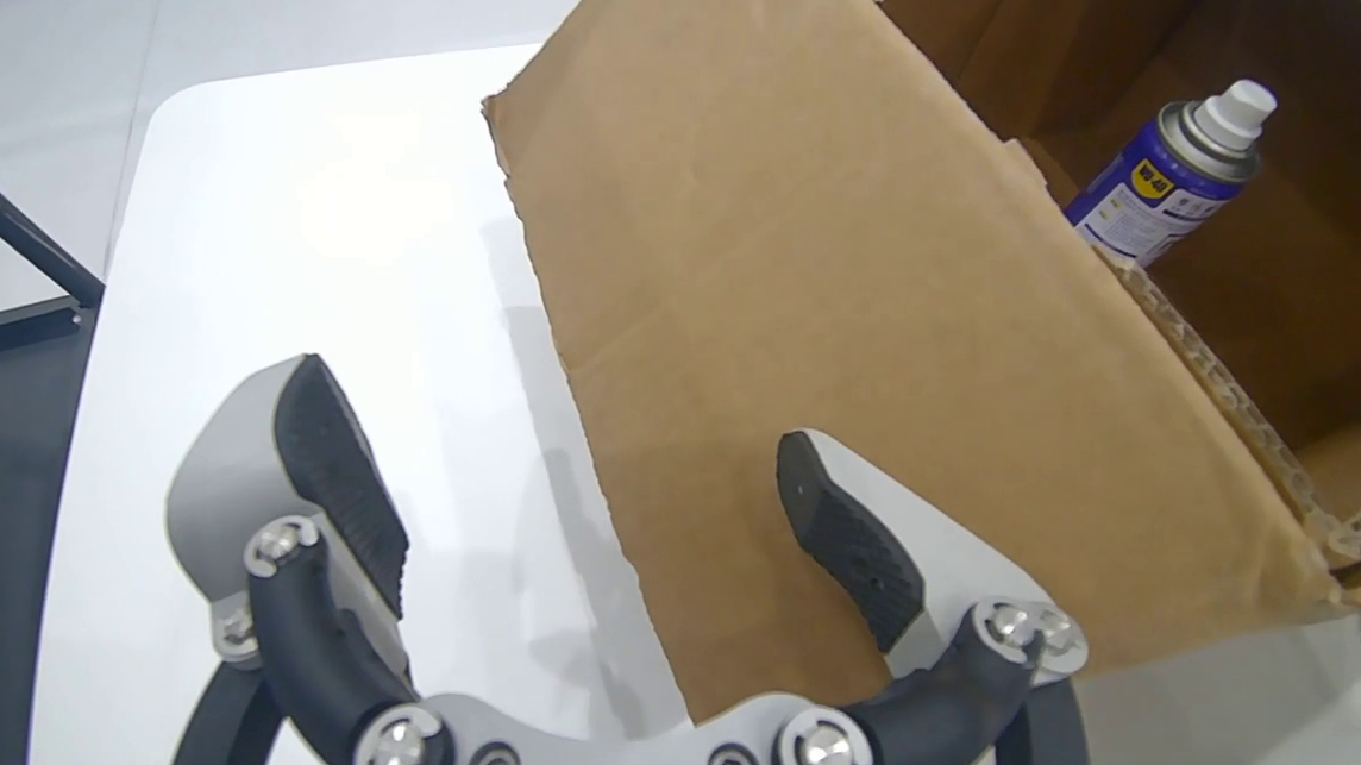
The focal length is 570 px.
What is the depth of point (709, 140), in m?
0.163
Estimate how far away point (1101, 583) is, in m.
0.095
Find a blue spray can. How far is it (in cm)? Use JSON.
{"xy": [1174, 176], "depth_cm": 20.4}
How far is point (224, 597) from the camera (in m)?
0.082
